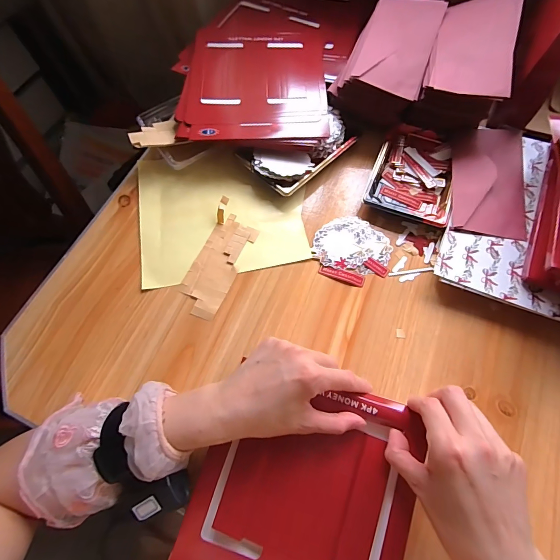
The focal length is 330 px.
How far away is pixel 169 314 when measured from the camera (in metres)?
0.403

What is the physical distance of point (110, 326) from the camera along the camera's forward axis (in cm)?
39.6

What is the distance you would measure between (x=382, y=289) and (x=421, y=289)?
0.049 m

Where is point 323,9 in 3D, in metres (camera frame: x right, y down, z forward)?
(0.079, -0.487, 0.586)

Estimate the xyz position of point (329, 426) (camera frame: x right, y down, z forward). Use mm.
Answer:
(45, 135, 300)

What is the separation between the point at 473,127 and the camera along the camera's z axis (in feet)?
1.542

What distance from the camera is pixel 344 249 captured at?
1.405 ft

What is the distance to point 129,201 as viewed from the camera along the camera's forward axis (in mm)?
474

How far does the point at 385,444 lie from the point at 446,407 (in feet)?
0.230

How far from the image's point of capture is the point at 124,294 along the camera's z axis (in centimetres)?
41.3

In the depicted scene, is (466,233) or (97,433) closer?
(97,433)

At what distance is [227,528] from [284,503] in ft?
0.186

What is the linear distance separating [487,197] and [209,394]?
41.2 centimetres

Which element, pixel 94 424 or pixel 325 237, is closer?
pixel 94 424

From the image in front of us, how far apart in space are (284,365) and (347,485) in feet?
0.422

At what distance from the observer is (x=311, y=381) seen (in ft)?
0.923

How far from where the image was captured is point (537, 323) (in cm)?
36.8

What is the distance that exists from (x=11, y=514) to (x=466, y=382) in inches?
17.49

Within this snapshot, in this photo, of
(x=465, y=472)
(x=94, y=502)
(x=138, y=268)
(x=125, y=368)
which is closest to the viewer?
(x=465, y=472)

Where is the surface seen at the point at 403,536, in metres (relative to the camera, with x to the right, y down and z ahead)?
(0.109, 0.227, 0.288)

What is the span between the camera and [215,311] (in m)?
0.401

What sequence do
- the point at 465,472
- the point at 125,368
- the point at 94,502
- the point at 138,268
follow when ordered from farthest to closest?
the point at 138,268 → the point at 125,368 → the point at 94,502 → the point at 465,472

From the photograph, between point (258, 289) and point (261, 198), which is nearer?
point (258, 289)
